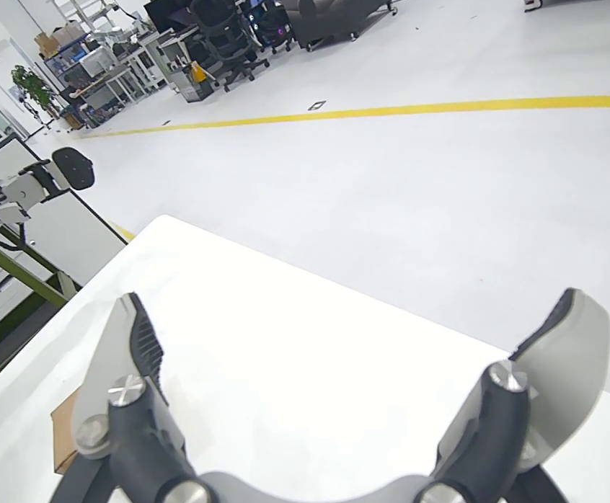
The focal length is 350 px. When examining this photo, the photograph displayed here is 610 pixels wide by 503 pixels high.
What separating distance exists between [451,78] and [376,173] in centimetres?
96.5

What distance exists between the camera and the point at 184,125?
3.39 meters

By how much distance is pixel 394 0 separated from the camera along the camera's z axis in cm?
381.6

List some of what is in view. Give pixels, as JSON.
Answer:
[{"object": "carton", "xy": [66, 429]}]

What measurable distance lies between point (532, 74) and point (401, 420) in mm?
2124

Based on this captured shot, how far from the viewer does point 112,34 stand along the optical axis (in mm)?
3894

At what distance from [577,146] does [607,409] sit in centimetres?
141.0

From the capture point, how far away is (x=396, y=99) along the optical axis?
216.8 centimetres

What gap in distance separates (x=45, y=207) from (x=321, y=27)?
290.4 centimetres

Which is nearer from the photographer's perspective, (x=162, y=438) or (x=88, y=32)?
(x=162, y=438)

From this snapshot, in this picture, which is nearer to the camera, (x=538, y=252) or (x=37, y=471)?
(x=37, y=471)

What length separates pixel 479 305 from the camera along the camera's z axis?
3.192 ft

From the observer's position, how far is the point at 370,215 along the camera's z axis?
1.49 metres

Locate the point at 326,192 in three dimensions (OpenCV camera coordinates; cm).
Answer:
(10.7, -31.2, 176.6)

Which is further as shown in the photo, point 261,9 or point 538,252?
point 261,9

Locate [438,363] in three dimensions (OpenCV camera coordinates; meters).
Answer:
(0.122, 0.101, 0.300)

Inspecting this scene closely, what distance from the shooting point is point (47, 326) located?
685mm

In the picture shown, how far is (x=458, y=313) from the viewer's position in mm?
988
